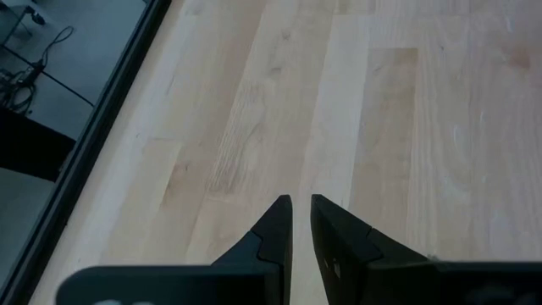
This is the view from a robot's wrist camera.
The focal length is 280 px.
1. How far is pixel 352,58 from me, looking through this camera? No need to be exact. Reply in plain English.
Roughly 290 mm from the viewpoint.
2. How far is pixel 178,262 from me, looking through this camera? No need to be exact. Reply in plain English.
Roughly 248 mm from the viewpoint.
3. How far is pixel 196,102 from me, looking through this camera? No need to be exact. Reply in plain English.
Roughly 319 mm from the viewpoint.
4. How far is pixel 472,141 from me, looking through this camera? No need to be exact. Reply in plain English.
Roughly 227 mm from the viewpoint.
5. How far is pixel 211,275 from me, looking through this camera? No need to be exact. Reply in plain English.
Roughly 34 mm from the viewpoint.
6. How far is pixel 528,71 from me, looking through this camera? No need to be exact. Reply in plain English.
Roughly 238 mm from the viewpoint.
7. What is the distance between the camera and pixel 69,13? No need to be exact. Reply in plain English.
Roughly 2152 mm.
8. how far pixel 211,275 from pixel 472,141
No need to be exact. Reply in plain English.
Close to 262 mm.
